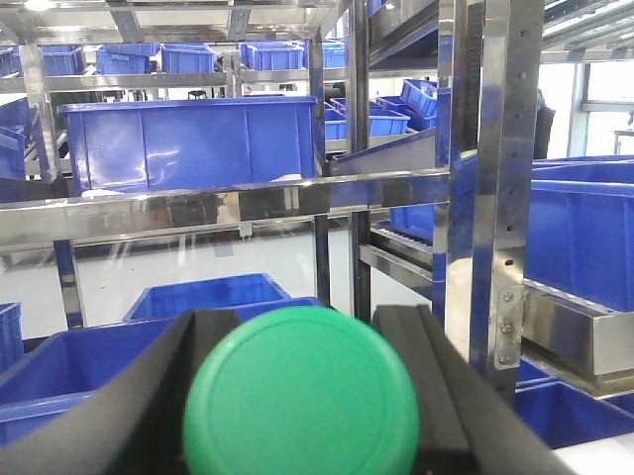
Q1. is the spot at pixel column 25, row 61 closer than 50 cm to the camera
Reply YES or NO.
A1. NO.

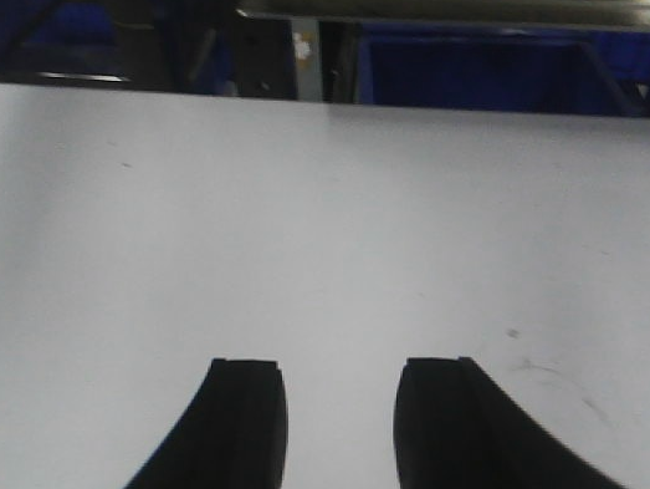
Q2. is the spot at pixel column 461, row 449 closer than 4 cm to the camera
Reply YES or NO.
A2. NO.

